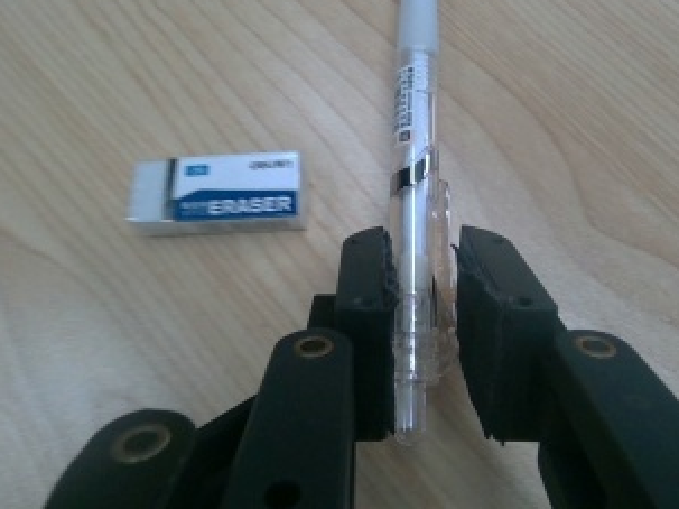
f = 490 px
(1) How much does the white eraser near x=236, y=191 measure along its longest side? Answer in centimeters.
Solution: 4.3 cm
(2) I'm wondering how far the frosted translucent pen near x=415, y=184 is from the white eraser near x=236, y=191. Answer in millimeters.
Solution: 47 mm
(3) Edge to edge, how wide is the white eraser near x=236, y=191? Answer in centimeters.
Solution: 1.9 cm
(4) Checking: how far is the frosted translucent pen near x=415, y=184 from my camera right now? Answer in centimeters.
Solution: 10.0 cm
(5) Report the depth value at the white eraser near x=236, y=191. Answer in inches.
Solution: 4.7 in
